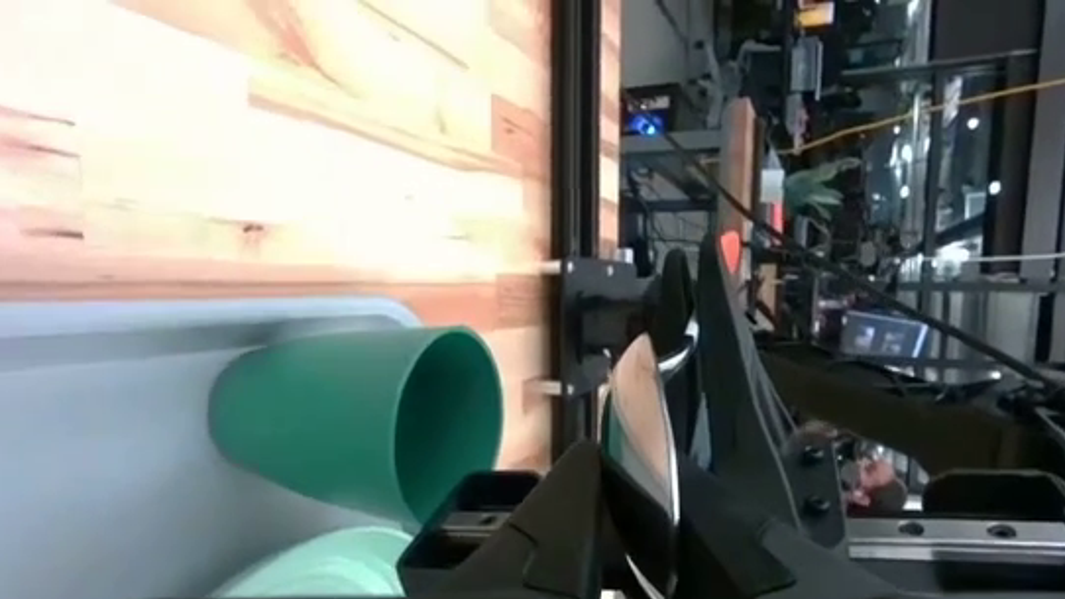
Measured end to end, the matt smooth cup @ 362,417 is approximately 12.1 centimeters.
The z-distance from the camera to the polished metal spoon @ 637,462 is 8.7 centimeters.
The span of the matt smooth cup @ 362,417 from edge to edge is 7.0 centimeters.
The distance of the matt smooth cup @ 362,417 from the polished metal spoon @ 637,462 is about 16.3 centimeters.
